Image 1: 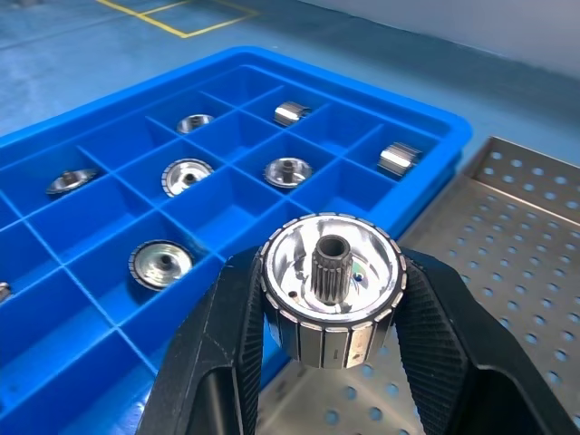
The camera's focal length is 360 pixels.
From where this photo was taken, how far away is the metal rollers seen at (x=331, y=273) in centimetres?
Measured from the camera, the metal rollers seen at (x=331, y=273) are 8.1 centimetres away.

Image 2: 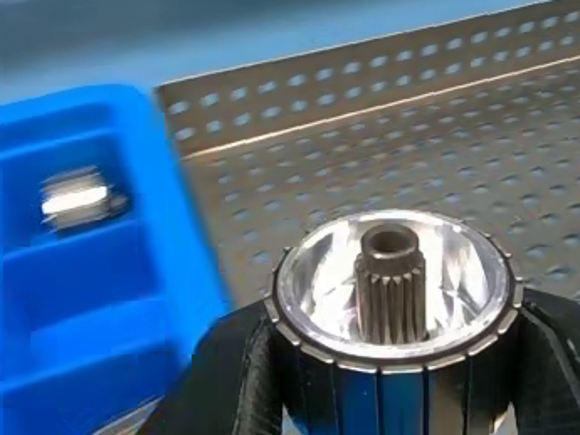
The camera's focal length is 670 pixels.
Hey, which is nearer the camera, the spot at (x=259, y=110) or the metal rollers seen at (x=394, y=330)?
When the spot at (x=259, y=110) and the metal rollers seen at (x=394, y=330) are compared by distance to the camera, the closer is the metal rollers seen at (x=394, y=330).

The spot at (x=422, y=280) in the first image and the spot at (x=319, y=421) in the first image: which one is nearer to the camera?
In the comparison between the spot at (x=422, y=280) in the first image and the spot at (x=319, y=421) in the first image, the closer to the camera is the spot at (x=422, y=280) in the first image.

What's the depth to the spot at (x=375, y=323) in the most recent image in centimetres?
The spot at (x=375, y=323) in the most recent image lies at roughly 8.6 centimetres from the camera.

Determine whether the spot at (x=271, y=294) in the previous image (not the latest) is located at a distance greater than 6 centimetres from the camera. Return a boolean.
True

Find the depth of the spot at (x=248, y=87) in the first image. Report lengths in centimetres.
Along the camera's viewing axis, the spot at (x=248, y=87) in the first image is 37.2 centimetres out.

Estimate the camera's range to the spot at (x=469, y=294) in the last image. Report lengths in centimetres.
Judging by eye, the spot at (x=469, y=294) in the last image is 9.0 centimetres from the camera.

